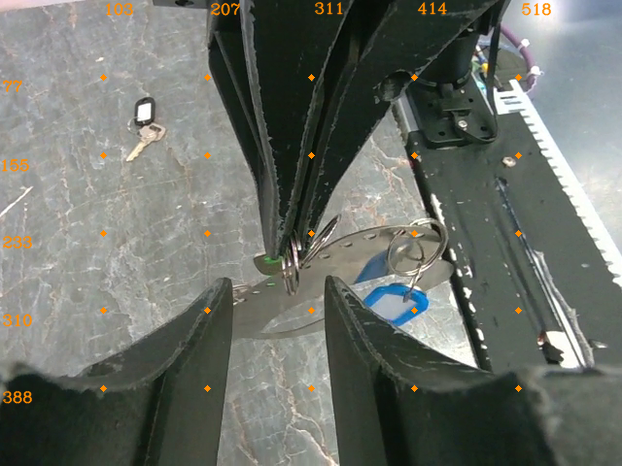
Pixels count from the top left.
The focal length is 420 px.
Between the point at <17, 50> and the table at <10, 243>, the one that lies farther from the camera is the point at <17, 50>.
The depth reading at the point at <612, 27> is 49.4 centimeters.
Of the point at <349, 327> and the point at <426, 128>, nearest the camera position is the point at <349, 327>.
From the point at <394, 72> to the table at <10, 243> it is 39.6 centimeters.
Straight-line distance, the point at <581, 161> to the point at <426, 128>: 13.9 centimeters.
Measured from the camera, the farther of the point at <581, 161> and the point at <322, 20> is the point at <581, 161>.
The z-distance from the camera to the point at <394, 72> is 9.9 centimeters.
